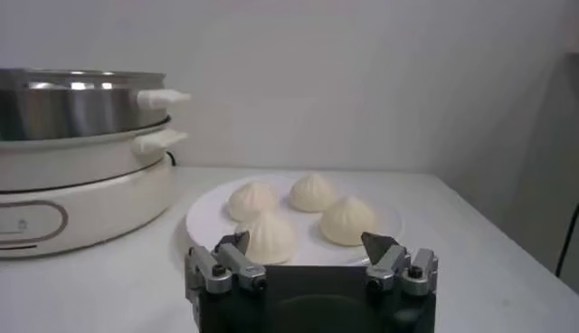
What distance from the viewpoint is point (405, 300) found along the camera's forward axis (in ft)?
0.466

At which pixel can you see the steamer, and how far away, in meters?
(82, 154), 0.342 meters

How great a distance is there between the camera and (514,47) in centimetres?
57.9

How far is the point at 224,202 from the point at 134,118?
0.597ft

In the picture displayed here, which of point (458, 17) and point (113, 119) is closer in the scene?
point (113, 119)

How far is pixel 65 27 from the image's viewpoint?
62.4 cm

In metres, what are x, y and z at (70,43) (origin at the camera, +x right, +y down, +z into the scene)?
(-0.483, -0.268, 0.636)

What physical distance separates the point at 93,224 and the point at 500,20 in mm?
766

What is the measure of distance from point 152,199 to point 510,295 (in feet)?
1.519

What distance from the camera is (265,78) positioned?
64.5cm

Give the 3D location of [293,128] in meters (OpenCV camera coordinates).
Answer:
(0.002, -0.090, 0.670)

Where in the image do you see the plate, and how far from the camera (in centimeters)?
(205,218), 43.5 centimeters

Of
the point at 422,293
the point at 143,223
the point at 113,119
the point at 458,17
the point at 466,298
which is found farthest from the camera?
the point at 458,17

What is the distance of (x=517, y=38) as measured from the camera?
573mm

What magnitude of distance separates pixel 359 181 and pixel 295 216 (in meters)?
0.237

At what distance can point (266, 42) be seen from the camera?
0.623 m

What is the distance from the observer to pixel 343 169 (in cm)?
68.3

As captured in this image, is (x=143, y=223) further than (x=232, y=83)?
No

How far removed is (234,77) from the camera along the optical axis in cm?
64.9
